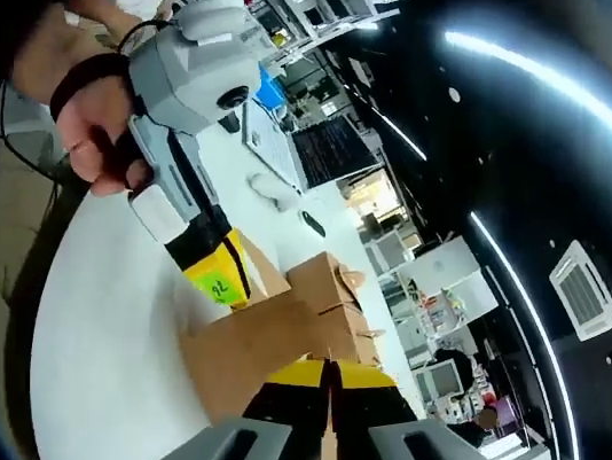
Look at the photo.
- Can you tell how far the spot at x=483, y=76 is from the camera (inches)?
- It's 66 in away.
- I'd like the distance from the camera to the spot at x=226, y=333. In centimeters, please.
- The depth is 16 cm.
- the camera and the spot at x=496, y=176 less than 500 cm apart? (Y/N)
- Y
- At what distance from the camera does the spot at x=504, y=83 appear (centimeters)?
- Its depth is about 142 cm.
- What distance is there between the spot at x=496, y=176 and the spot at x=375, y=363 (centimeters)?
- About 328 cm, straight-line.
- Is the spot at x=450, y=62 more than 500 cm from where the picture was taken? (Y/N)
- N
